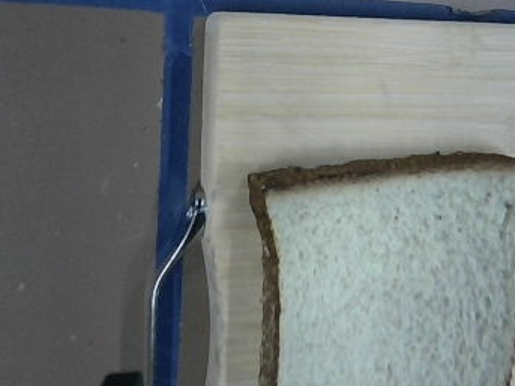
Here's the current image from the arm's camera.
Q: With the wooden cutting board at <302, 90> as reference, answer right or left: where is the bread in the image?
A: right
Q: Image-space vertical direction needed to move the bread onto the wooden cutting board at <302, 90>: up or down?
A: up
Q: Would the fingertips stop short of the bread with the gripper advancing 20 centimetres? (Y/N)
A: N
